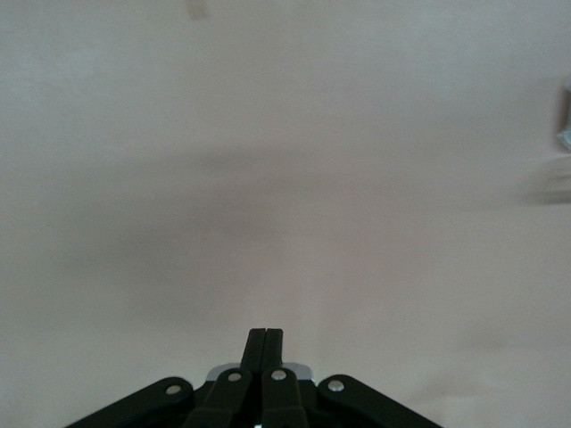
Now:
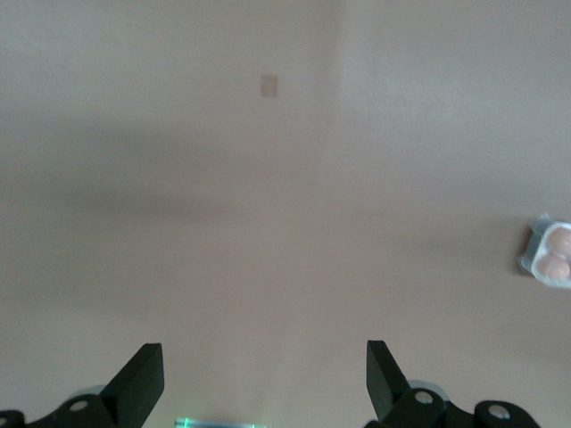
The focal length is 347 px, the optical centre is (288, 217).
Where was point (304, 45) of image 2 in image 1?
out of view
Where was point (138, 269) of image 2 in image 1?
[133, 238]
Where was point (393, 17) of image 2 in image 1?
out of view
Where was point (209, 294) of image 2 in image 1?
[206, 250]
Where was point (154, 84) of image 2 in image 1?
[84, 40]
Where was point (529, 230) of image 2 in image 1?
[566, 94]
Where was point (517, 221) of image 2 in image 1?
[547, 84]
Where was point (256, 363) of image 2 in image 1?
[275, 315]
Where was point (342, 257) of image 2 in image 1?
[333, 180]
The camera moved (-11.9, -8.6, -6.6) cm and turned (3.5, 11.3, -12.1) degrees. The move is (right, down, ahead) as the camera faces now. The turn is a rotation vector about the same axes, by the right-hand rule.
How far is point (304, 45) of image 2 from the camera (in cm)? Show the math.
Same point in image 1: out of view, so can't triangulate
Depth by eye ≈ 48.0 cm
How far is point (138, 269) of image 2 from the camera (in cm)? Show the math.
Same point in image 1: (133, 238)
Lens distortion: small
Corrected for the turn = (133, 238) rotated by (-3.5, -11.3, 12.1) degrees = (38, 218)
Shift in x = 38 - 138 = -100 px
Pixels from centre = 38 - 288 = -250 px
Depth = (focal length · move right - pixels from centre · move ahead) / shift = (347 · (-11.9) - (-250) · (-6.6)) / (-100) = (-4129.3 - 1650) / (-100) = -5779.3 / (-100) = 57.8 cm
